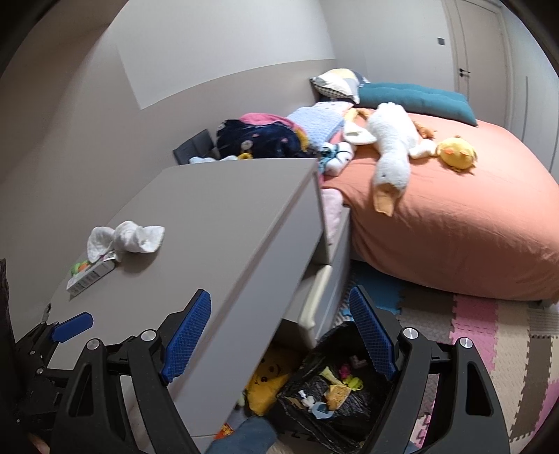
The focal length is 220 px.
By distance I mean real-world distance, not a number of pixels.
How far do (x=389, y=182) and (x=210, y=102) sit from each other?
0.708 m

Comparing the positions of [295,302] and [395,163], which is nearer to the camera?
[295,302]

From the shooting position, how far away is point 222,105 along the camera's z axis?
734mm

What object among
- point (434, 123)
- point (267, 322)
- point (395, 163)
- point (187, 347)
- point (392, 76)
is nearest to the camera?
point (187, 347)

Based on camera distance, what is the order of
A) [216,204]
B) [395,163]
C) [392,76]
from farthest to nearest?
[392,76], [395,163], [216,204]

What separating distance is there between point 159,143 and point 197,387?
2.137 ft

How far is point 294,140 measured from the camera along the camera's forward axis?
60.2 cm

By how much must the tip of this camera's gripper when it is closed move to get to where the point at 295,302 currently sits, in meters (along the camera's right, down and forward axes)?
(0.038, 0.139, 0.403)

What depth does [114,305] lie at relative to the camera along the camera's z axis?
23.7 centimetres

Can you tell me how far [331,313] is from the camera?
30.16 inches

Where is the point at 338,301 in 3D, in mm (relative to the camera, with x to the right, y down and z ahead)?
(241, 277, 843)

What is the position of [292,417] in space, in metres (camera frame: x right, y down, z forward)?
(0.038, 0.534, 0.457)

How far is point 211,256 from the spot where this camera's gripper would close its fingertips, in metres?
0.159

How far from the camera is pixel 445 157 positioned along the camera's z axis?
718 millimetres

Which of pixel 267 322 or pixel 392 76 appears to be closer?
pixel 267 322

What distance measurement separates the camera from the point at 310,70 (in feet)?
4.493

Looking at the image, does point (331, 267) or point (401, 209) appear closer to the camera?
point (331, 267)

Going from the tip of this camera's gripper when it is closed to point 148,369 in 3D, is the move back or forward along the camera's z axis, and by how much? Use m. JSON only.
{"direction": "back", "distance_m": 0.076}

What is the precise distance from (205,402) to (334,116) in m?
1.183

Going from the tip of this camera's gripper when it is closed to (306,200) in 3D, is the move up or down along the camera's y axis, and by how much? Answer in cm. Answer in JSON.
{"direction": "up", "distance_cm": 9.5}

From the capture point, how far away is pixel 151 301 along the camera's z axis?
0.754 feet

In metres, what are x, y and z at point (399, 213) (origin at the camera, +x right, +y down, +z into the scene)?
(0.414, -0.073, 0.659)

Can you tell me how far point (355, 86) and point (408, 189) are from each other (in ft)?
4.304

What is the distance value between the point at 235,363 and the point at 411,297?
89.2 centimetres

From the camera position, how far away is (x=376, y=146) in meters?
0.841

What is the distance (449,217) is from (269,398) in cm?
91.2

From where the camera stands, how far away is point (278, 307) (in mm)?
338
